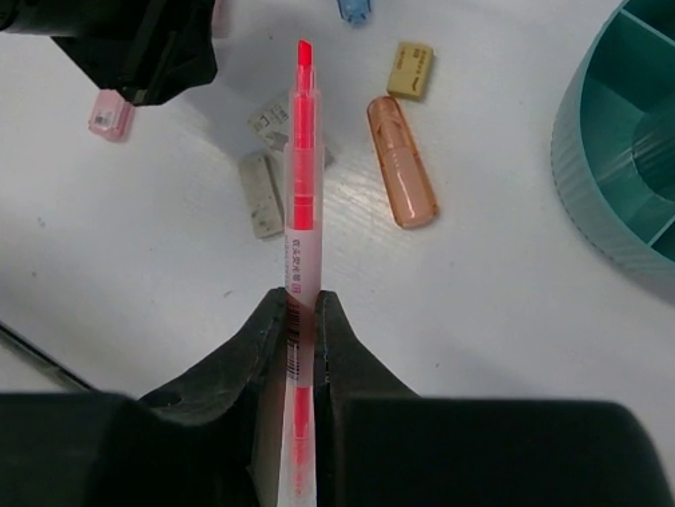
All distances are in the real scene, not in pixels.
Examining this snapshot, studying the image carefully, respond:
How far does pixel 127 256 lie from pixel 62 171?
8.8 cm

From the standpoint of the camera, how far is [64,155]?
1.277ft

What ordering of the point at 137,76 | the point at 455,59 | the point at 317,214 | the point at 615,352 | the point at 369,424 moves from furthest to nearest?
the point at 455,59 > the point at 615,352 > the point at 137,76 > the point at 317,214 > the point at 369,424

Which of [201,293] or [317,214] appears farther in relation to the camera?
[201,293]

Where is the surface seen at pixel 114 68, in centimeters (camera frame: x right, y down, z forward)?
(-11.4, -9.4, 26.0)

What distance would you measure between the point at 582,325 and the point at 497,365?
53 mm

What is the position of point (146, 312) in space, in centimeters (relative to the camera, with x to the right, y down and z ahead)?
(-13.6, 4.2, 37.0)

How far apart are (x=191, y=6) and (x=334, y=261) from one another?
0.559ft

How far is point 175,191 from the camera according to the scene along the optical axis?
0.37 m

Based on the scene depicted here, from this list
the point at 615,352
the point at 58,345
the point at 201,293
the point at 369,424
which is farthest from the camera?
the point at 58,345

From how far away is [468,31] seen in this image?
1.076 feet

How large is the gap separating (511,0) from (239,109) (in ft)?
0.62

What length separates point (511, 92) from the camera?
12.64 inches

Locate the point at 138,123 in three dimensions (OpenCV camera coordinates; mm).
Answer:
(-146, -95, 376)

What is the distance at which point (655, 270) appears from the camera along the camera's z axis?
24.3cm

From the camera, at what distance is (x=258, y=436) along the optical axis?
0.07 metres

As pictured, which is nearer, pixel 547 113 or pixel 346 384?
pixel 346 384

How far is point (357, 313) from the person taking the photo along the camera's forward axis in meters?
0.34

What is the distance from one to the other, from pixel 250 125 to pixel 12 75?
0.22 meters

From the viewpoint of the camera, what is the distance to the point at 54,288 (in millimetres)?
387

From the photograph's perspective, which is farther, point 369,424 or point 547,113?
point 547,113

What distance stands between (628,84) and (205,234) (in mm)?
269

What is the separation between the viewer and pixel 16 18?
0.653 feet
